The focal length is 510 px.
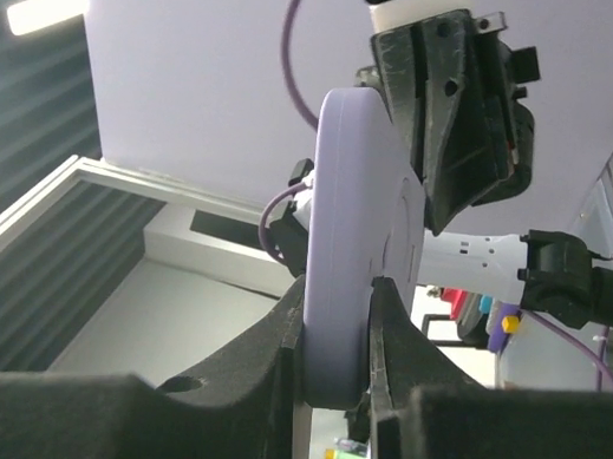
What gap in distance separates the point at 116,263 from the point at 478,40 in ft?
12.11

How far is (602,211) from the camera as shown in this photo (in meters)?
0.71

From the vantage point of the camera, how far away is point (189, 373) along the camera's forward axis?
0.08 meters

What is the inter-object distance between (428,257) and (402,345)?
473mm

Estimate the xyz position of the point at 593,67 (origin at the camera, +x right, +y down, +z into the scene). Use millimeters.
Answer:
(392, -222, 655)

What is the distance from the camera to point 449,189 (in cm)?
26.6

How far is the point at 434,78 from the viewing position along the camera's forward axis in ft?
0.89

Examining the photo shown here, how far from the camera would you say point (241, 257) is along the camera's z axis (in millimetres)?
3724

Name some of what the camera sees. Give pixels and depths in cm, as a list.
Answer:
- lilac rubbery case (349, 214): 10.9 cm

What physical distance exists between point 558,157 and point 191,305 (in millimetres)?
3247

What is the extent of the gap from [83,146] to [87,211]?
39.0 cm

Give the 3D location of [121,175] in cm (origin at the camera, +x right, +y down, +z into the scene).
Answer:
(-34.8, -10.4, 101.3)

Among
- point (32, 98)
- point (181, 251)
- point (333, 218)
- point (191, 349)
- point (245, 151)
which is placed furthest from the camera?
point (181, 251)

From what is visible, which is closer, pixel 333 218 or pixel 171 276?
pixel 333 218

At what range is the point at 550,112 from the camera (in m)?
0.71

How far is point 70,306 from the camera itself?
336.9 cm

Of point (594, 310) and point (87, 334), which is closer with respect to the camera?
point (594, 310)

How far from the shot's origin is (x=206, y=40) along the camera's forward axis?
0.81 meters
